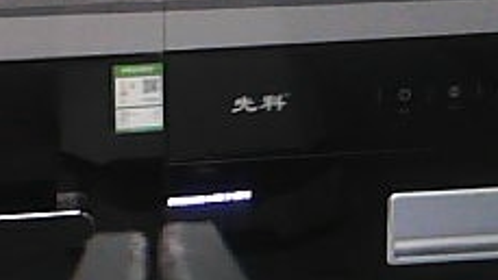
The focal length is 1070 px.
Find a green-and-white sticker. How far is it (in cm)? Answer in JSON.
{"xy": [138, 85], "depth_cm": 96.4}
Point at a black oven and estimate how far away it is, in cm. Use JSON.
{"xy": [496, 228], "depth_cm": 103.9}
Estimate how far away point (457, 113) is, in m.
1.000
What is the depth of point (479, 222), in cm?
103.5
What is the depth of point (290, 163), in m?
1.000
